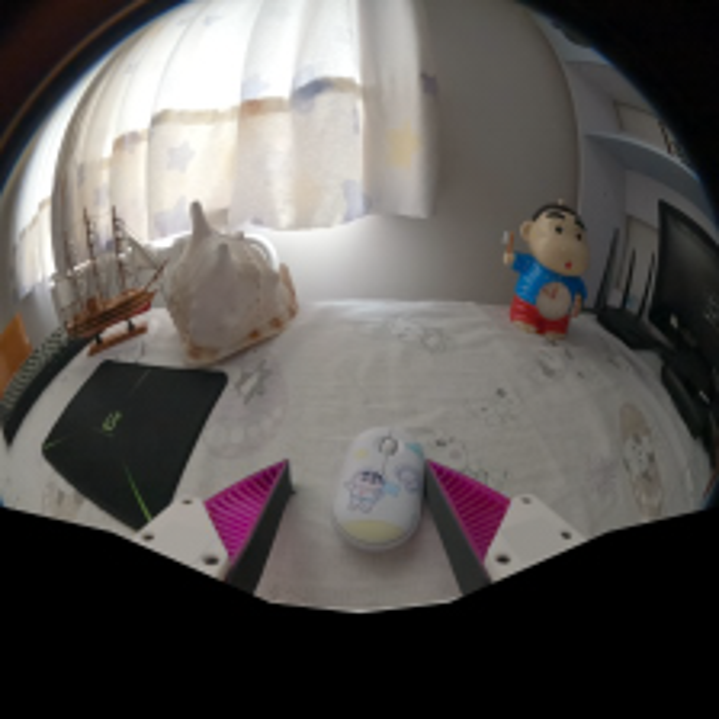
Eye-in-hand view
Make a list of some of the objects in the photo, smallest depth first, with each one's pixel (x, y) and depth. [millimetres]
1. large white seashell: [226, 293], 283 mm
2. cartoon boy figurine: [550, 293], 359 mm

